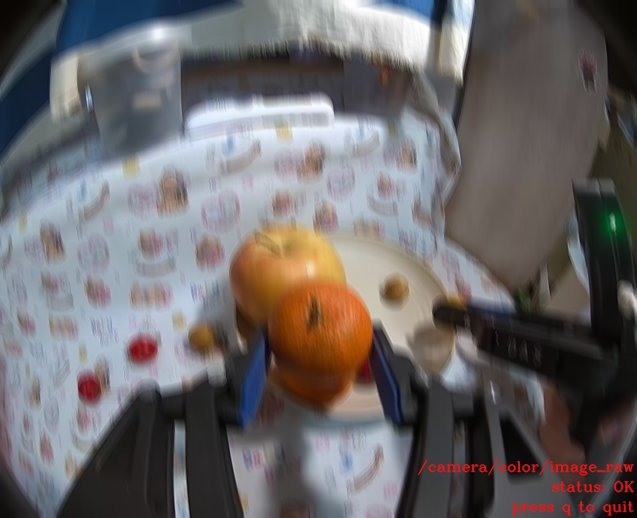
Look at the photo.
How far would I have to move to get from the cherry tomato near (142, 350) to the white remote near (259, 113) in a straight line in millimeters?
~228 mm
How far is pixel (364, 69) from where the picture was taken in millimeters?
~195 mm
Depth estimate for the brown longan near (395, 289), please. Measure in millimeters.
~220 mm
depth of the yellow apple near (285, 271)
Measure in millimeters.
~156 mm
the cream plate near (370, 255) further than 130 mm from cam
yep
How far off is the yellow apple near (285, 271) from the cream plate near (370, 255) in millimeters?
~139 mm
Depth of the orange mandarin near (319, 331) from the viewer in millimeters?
~95 mm
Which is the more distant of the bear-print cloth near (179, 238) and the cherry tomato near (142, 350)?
the bear-print cloth
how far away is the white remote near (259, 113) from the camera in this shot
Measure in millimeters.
~179 mm
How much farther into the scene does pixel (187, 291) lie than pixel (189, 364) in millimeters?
~49 mm
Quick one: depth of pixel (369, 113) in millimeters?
~232 mm
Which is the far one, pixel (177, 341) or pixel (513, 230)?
pixel (513, 230)
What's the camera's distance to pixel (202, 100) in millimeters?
~222 mm
